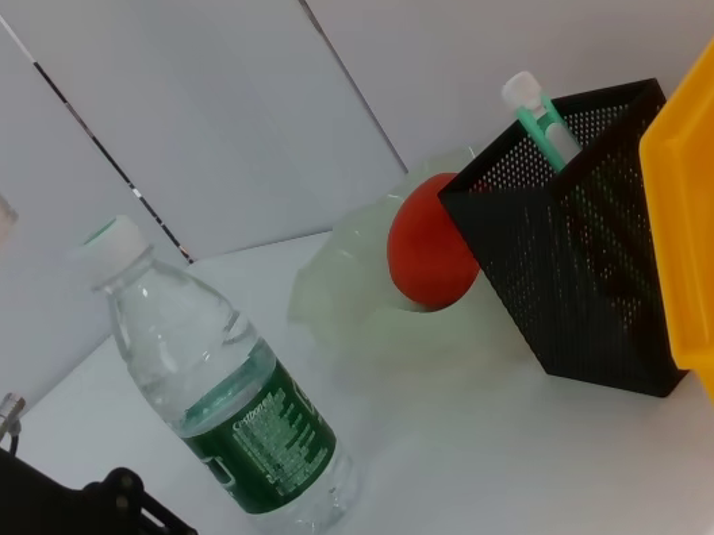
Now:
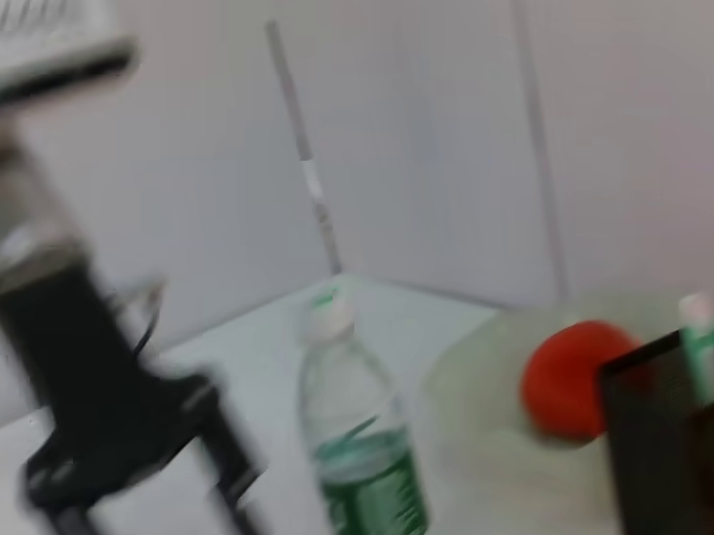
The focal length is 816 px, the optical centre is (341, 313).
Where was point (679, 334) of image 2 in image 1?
[520, 123]
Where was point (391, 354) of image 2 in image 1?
[262, 305]
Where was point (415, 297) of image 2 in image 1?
[273, 244]
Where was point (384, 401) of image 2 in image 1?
[224, 319]
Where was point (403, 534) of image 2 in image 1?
[308, 460]
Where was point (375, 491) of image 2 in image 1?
[250, 425]
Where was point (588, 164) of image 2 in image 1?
[378, 20]
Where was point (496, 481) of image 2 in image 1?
[399, 375]
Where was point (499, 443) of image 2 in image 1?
[380, 327]
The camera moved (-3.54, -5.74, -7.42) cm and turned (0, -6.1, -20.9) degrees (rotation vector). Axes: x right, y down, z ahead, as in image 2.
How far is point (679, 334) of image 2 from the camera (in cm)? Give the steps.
Match in image 1: (520, 123)
Lens distortion: small
Corrected for the turn = (520, 123) rotated by (0, 6.1, 20.9) degrees = (671, 212)
Disparity in y = 212 − 334 = -122 px
Pixels from centre = 212 − 313 = -101 px
Depth = (focal length × move down − pixels from centre × move ahead) ÷ disparity = (816 × (-5.74) − (-101) × (-7.42)) ÷ (-122) = (-4683.84 − 749.42) ÷ (-122) = -5433.26 ÷ (-122) = 44.5 cm
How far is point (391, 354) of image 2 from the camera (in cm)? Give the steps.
Match in image 1: (262, 305)
Lens distortion: small
Corrected for the turn = (262, 305) rotated by (0, 6.1, 20.9) degrees = (355, 293)
Disparity in y = 293 − 354 = -61 px
Pixels from centre = 293 − 313 = -20 px
Depth = (focal length × move down − pixels from centre × move ahead) ÷ disparity = (816 × (-5.74) − (-20) × (-7.42)) ÷ (-61) = (-4683.84 − 148.4) ÷ (-61) = -4832.24 ÷ (-61) = 79.2 cm
